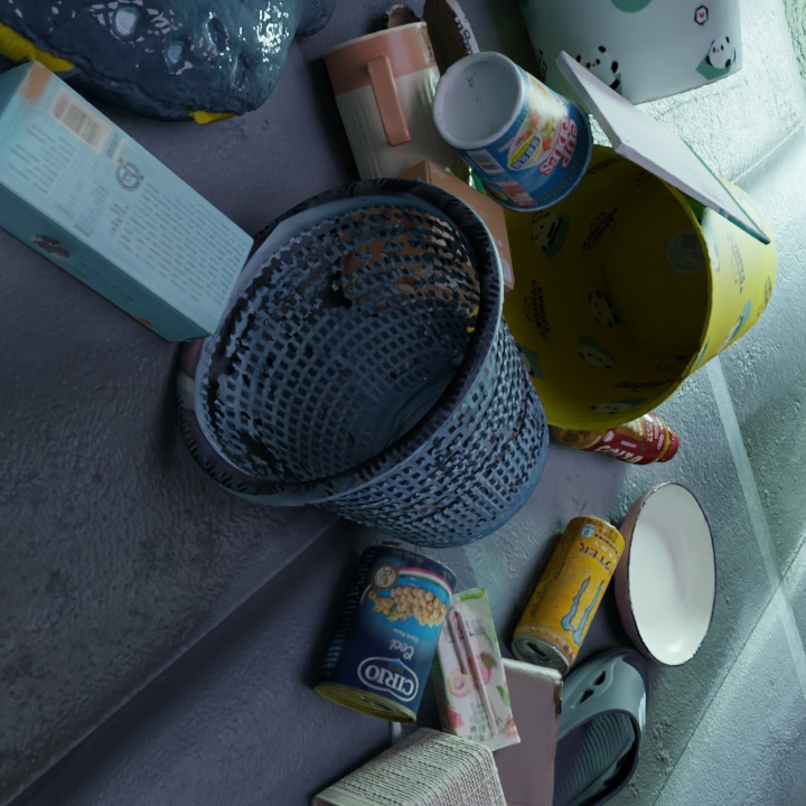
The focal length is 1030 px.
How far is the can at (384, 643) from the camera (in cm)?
74.7
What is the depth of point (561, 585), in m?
0.91
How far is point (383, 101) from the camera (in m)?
0.73
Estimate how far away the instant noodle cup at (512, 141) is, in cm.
75.9
